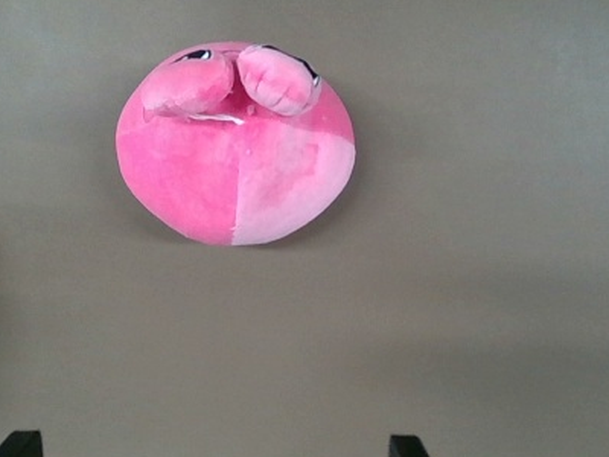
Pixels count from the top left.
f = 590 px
> How far is the point at [111, 396] from where the picture was taken? [centimeters]
The camera is 57.4 centimetres from the point at [111, 396].
> How far is the point at [116, 433] from where the picture was taken? [centimeters]
The camera is 58.1 centimetres from the point at [116, 433].
> How far is the point at [548, 456] from where the picture was taken? [centimeters]
The camera is 59.3 centimetres from the point at [548, 456].
